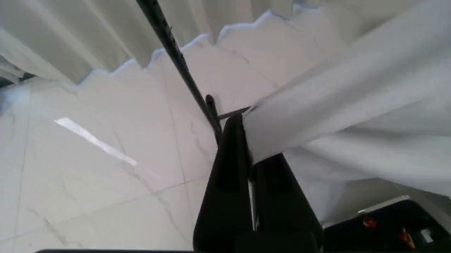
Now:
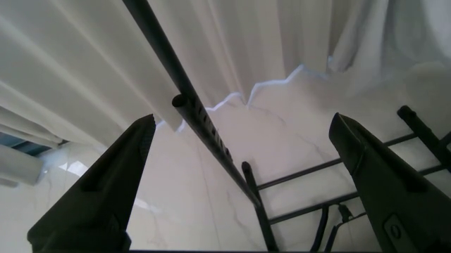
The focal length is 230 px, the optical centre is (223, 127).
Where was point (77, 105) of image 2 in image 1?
[38, 30]
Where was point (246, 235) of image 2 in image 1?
[206, 157]
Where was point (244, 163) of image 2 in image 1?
[208, 96]
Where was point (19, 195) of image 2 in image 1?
out of view
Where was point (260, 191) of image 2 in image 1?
[220, 120]
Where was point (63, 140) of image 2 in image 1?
[26, 74]
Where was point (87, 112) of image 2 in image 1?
[50, 40]
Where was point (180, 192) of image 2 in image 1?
[146, 123]
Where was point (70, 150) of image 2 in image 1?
[32, 87]
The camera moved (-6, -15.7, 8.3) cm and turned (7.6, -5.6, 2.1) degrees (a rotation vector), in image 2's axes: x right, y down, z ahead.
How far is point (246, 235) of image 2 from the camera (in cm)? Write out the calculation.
Match in image 1: (206, 157)
Lens distortion: small
Corrected for the turn = (206, 157) rotated by (-7.6, 5.6, -2.1) degrees = (230, 189)
Disparity in y = 189 - 235 = -46 px
Pixels from centre = 189 - 127 = 62 px
Depth = (focal length * move down - pixels from centre * move ahead) / disparity = (230 * (-15.7) - 62 * 8.3) / (-46) = (-3611 - 514.6) / (-46) = -4125.6 / (-46) = 89.7 cm
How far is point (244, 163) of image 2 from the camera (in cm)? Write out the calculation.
Match in image 1: (208, 96)
Lens distortion: small
Corrected for the turn = (208, 96) rotated by (-7.6, 5.6, -2.1) degrees = (230, 127)
Disparity in y = 127 - 163 = -36 px
Pixels from centre = 127 - 127 = 0 px
Depth = (focal length * move down - pixels from centre * move ahead) / disparity = (230 * (-15.7) - 0 * 8.3) / (-36) = (-3611 - 0) / (-36) = -3611 / (-36) = 100.3 cm
